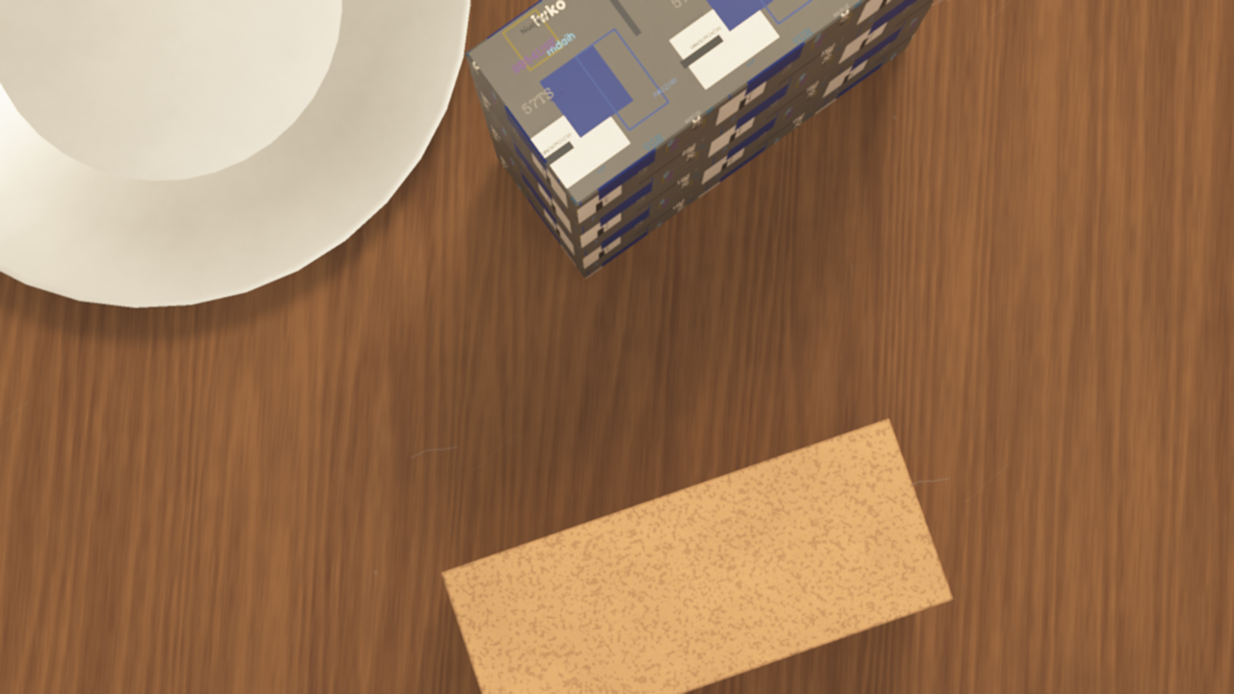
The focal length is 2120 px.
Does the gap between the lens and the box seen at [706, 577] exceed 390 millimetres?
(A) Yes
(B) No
A
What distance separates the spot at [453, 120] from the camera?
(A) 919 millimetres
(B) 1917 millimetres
A
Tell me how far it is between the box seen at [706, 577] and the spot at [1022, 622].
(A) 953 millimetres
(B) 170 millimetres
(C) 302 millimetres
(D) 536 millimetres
B
